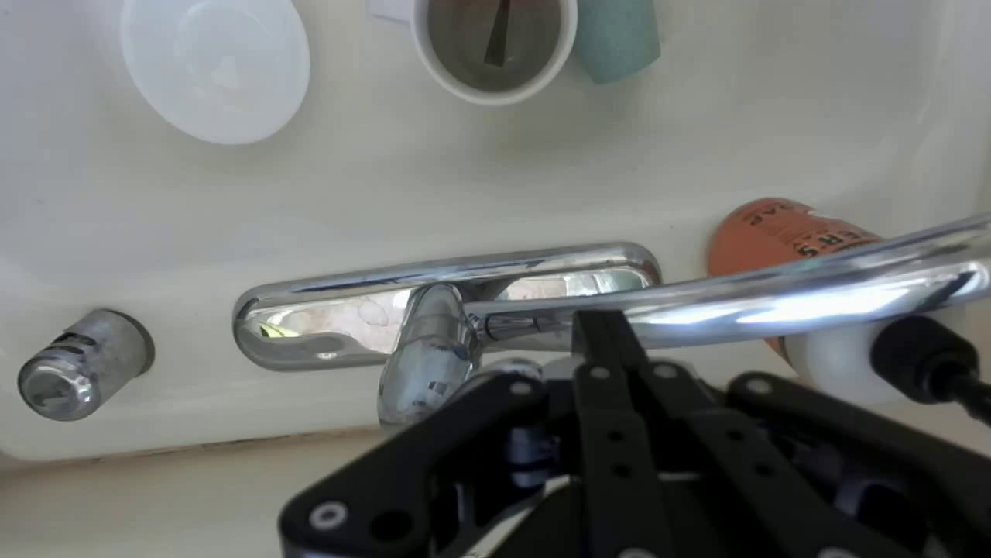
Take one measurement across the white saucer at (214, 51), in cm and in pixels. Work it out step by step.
True size ≈ 13.4 cm
Opposite edges: (129, 72), (309, 72)
Size in the image = 309 − 129 = 180 px
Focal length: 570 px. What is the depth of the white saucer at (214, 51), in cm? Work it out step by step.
Depth = focal length × true size ÷ size in the image = 570 × 13.4 ÷ 180 = 42.4 cm
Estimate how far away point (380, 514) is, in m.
0.09
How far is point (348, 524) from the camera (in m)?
0.08
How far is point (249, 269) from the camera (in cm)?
33.8
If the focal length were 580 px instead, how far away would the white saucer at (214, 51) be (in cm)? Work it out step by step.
Depth = focal length × true size ÷ size in the image = 580 × 13.4 ÷ 180 = 43.2 cm
